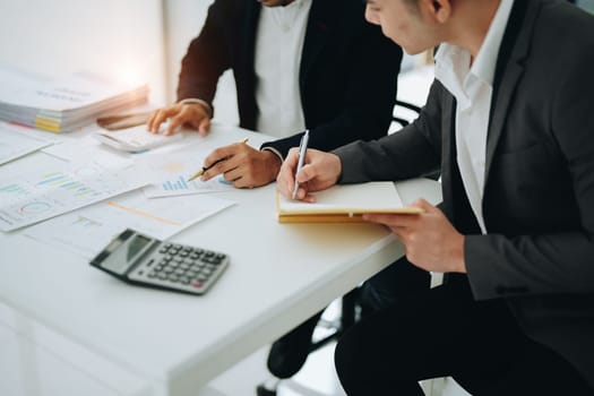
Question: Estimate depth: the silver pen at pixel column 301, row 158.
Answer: 1.40 metres

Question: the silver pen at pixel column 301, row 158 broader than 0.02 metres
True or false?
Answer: false

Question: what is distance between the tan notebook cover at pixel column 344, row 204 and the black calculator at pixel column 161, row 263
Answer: 0.28 metres

